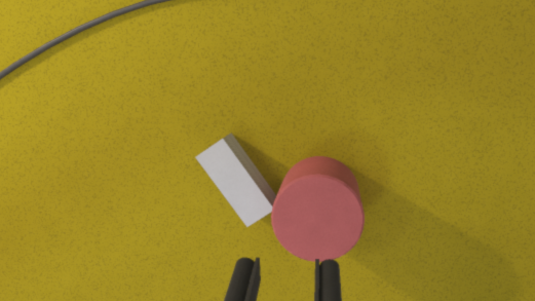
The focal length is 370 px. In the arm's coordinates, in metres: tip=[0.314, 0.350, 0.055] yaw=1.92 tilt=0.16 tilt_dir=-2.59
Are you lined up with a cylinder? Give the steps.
Cylinder: at (318, 210)
Spot straight below the gripper: (305, 186)
Gap right in the picture ≈ 0.008 m
Gap up in the picture ≈ -0.014 m
Picture right, in the arm's axes = (cos(yaw), sin(yaw)) = (cos(1.92), sin(1.92)) = (-0.342, 0.940)
Picture up, in the arm's axes = (-sin(yaw), cos(yaw)) = (-0.940, -0.342)
Move = gap right × picture right + gap up × picture up = 0.008 × (-0.342, 0.940) + (-0.014) × (-0.940, -0.342) = (0.010, 0.012) m
Target = tip + move = (0.314, 0.350) + (0.010, 0.012) = (0.324, 0.362) m
Length of the move = √(0.010² + 0.012²) = 0.016 m
Lined up (within 0.02 m)? 0.016 < 0.02, so yes
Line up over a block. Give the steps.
Block: at (238, 179)
Spot straight below the gripper: (305, 186)
Gap right in the picture ≈ -0.046 m
Gap up in the picture ≈ -0.004 m
Picture right, in the arm's axes = (cos(yaw), sin(yaw)) = (cos(1.92), sin(1.92)) = (-0.342, 0.940)
Picture up, in the arm's axes = (-sin(yaw), cos(yaw)) = (-0.940, -0.342)
Move = gap right × picture right + gap up × picture up = -0.046 × (-0.342, 0.940) + (-0.004) × (-0.940, -0.342) = (0.019, -0.042) m
Target = tip + move = (0.314, 0.350) + (0.019, -0.042) = (0.333, 0.308) m
Length of the move = √(0.019² + (-0.042)²) = 0.046 m
Lined up to begin with (within 0.02 m)? 0.046 ≥ 0.02, so no
